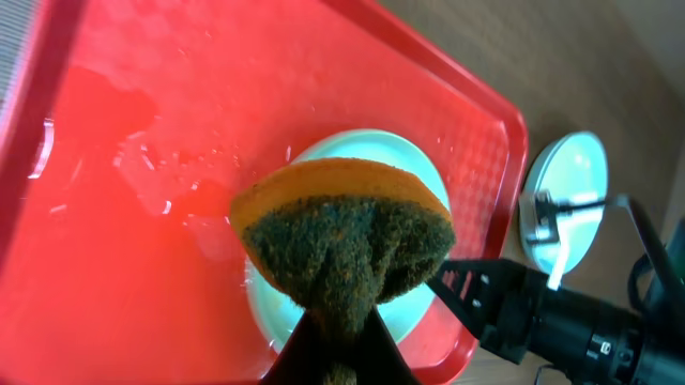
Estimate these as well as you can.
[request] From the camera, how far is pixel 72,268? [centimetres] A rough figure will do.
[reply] around 18 centimetres
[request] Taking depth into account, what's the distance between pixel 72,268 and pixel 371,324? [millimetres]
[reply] around 185 millimetres
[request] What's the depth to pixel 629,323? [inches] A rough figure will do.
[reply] around 9 inches
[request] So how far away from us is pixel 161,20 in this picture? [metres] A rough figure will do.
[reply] around 0.19 metres
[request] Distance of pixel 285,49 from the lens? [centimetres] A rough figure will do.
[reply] around 23 centimetres
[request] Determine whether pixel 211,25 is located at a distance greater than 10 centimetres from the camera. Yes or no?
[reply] yes
